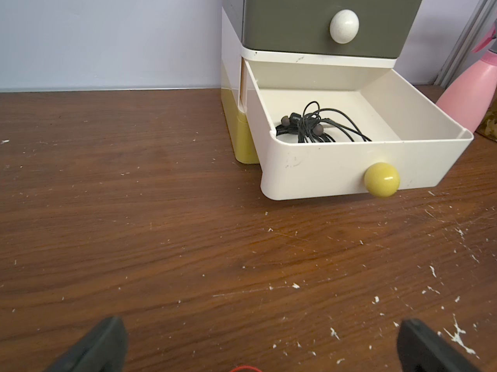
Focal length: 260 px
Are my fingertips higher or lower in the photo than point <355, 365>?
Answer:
higher
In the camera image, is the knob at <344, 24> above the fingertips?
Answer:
yes
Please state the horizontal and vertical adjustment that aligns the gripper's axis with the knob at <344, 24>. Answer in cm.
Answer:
right: 7.7 centimetres, then up: 9.6 centimetres
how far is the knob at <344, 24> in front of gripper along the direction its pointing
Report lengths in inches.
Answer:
approx. 9.4 inches
